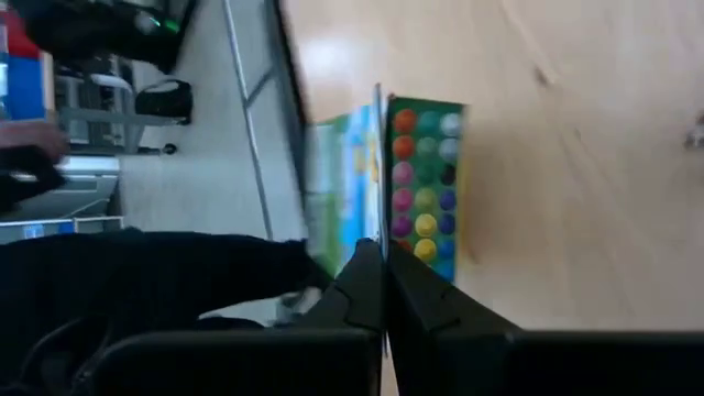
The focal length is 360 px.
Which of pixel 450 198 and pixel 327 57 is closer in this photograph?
pixel 450 198

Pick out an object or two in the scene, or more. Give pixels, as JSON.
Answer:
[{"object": "pack", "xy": [381, 226]}]

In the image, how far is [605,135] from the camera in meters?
0.111

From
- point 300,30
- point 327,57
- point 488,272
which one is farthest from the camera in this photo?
point 300,30

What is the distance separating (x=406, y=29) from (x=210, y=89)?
288.4cm

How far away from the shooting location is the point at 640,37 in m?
0.104

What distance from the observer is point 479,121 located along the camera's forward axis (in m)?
0.145

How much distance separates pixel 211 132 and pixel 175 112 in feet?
1.926

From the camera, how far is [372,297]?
6.9 cm

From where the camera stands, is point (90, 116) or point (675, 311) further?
point (90, 116)

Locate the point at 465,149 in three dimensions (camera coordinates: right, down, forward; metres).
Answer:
(0.049, -0.019, 0.150)

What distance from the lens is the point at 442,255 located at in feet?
0.364

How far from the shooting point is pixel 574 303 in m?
0.119

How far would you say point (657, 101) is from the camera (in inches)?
3.99

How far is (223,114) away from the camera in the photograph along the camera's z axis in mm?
2549

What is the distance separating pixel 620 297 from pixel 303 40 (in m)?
0.226

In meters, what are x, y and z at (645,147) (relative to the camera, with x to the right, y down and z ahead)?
(0.086, -0.014, 0.104)
